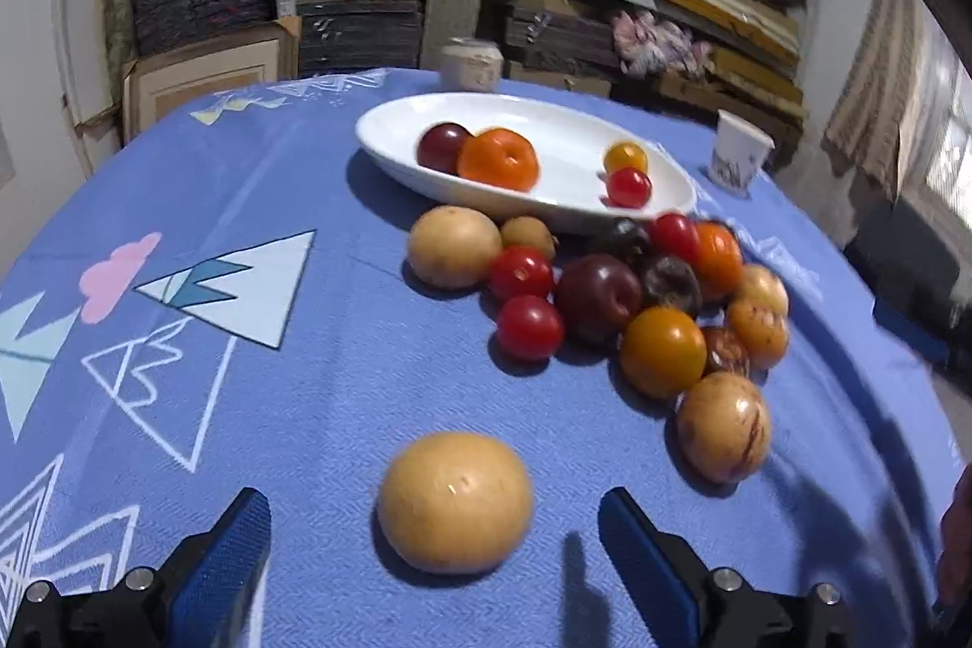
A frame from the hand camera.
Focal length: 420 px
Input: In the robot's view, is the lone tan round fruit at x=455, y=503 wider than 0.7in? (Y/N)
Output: Y
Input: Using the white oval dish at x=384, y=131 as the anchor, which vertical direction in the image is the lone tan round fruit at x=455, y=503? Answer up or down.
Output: down
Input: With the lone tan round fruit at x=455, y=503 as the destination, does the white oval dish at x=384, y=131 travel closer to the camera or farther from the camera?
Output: closer
